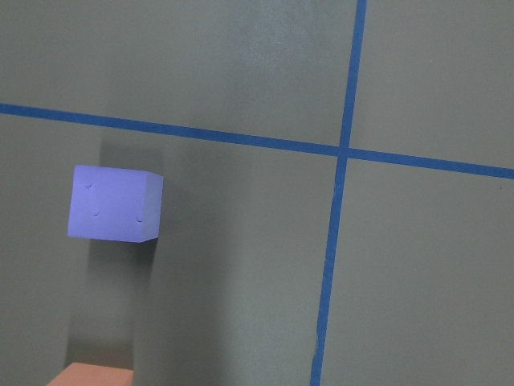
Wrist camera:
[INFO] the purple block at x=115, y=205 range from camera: 30.7 centimetres
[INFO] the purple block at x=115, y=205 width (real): 7.8 centimetres
